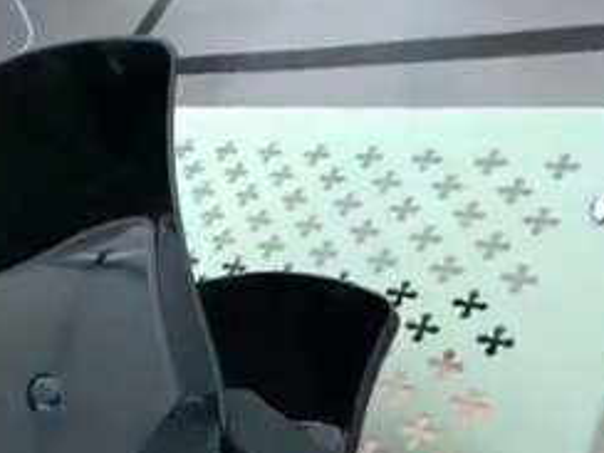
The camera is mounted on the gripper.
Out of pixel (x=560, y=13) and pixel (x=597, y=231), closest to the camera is pixel (x=597, y=231).
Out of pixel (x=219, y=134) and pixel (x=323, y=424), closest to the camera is pixel (x=323, y=424).
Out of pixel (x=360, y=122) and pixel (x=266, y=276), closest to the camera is pixel (x=266, y=276).
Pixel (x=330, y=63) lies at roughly 74.1 in from the camera.
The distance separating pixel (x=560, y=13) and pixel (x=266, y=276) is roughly 66.2 in.
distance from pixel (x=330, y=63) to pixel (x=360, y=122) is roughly 66.2 in
